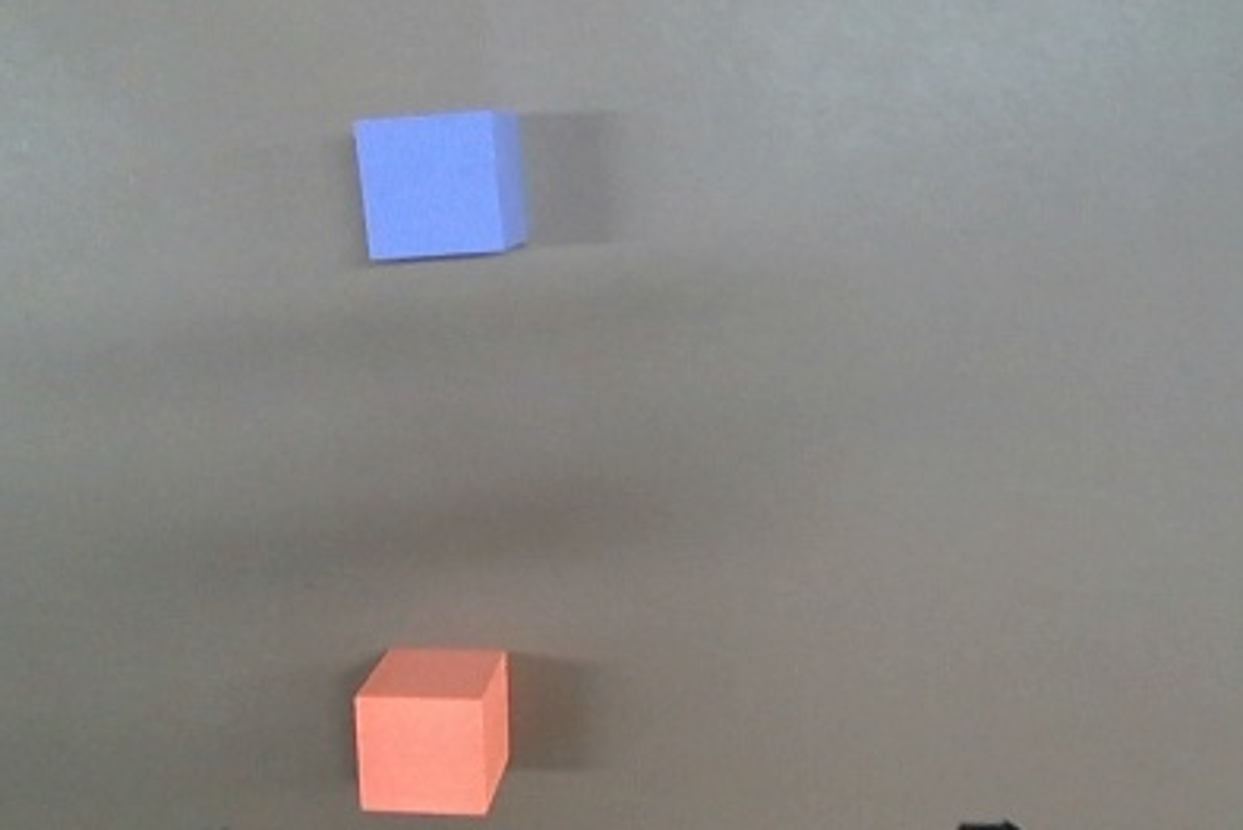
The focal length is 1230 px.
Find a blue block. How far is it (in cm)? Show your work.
Location: (443, 178)
Edges: (435, 114), (446, 252)
Apparent size = sqrt((446 - 435)**2 + (252 - 114)**2) = 138 px
Physical size ~ 5.8 cm
Depth = focal length * physical size / apparent size = 1230 * 5.8 / 138 = 51.7 cm
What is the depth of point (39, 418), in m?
0.614
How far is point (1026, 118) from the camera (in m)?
0.556
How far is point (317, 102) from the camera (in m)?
0.573
